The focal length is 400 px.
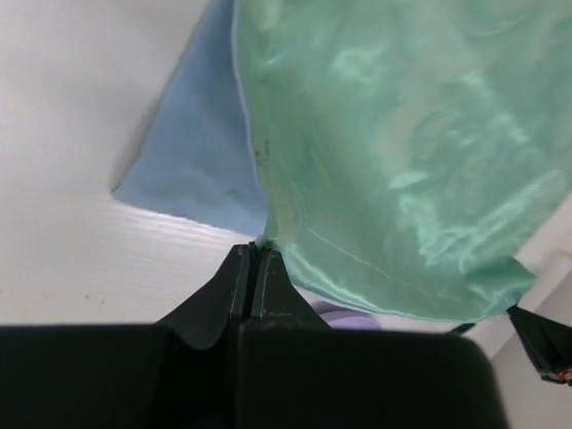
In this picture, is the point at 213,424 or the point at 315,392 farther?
the point at 213,424

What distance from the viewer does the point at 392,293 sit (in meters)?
0.405

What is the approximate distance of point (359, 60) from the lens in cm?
27.1

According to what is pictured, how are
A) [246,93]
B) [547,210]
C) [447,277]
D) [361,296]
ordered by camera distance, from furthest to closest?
[547,210], [447,277], [361,296], [246,93]

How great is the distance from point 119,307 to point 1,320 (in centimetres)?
7.1

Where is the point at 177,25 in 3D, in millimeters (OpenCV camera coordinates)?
(-56, -97, 202)

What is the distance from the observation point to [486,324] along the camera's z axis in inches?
27.03

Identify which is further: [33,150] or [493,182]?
[493,182]

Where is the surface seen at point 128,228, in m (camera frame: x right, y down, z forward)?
(-0.100, 0.009, 0.253)

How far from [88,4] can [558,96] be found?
1.405 ft

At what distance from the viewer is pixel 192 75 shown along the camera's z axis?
0.219 metres

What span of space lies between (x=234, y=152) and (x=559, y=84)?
1.121 feet

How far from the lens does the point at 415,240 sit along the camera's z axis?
1.365 feet

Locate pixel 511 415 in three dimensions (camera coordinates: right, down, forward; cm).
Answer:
(46.0, 41.0, 83.4)

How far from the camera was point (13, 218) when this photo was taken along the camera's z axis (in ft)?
0.702

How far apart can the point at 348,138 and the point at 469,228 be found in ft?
0.755

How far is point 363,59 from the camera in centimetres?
27.1

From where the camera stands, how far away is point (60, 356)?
3.2cm

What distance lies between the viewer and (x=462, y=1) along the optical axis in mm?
288

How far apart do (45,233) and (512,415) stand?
94.1 centimetres

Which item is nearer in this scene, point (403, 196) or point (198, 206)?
point (198, 206)

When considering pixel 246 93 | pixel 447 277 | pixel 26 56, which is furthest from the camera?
pixel 447 277

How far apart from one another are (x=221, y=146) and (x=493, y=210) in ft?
1.129
